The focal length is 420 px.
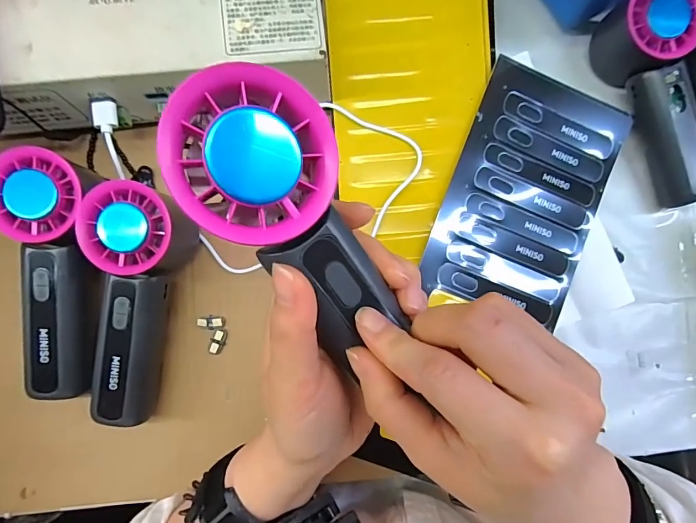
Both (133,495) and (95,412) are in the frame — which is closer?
(95,412)

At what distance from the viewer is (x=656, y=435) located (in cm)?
30.2

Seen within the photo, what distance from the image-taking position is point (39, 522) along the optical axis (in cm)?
32.4

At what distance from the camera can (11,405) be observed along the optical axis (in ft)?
1.015

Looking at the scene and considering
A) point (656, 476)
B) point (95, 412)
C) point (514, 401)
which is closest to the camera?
point (514, 401)

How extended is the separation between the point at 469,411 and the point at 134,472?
0.285 m

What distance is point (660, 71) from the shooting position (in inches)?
11.82

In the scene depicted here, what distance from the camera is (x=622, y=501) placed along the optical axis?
0.175m

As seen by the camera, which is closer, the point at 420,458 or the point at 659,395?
the point at 420,458

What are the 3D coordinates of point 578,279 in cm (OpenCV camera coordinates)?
(18.2, 1.6, 31.5)

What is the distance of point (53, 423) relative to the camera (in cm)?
30.9

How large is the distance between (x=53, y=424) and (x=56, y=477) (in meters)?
0.038

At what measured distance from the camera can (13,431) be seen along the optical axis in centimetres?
30.6

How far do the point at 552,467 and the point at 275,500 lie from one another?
0.148 meters

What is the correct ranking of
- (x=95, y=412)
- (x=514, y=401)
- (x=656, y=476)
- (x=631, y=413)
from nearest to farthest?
(x=514, y=401)
(x=656, y=476)
(x=95, y=412)
(x=631, y=413)

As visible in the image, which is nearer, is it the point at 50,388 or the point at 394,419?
the point at 394,419

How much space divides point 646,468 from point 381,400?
200 millimetres

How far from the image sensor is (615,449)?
301mm

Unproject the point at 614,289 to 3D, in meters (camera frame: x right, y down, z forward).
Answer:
(0.207, 0.023, 0.309)

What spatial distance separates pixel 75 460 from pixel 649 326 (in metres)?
0.447

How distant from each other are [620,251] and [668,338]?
0.079 metres

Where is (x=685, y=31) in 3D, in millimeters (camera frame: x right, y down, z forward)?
(235, -157, 289)

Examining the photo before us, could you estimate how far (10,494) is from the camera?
0.964 feet
